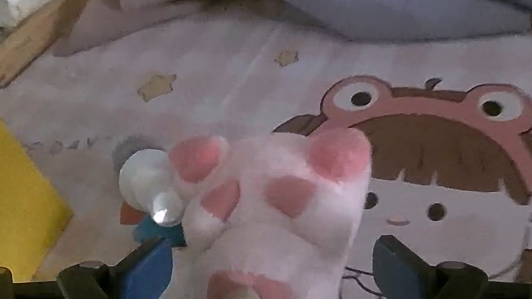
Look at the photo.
<question>Should a gripper that must stay clear of the pink plush paw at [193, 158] avoid moving left from the pink pig plush, as seen by the camera?
[A] yes
[B] no</question>
<answer>A</answer>
<question>To start with the rightmost of the two items in the image, which should the arm pick up, the pink pig plush or the pink plush paw?
[A] the pink pig plush
[B] the pink plush paw</question>
<answer>A</answer>
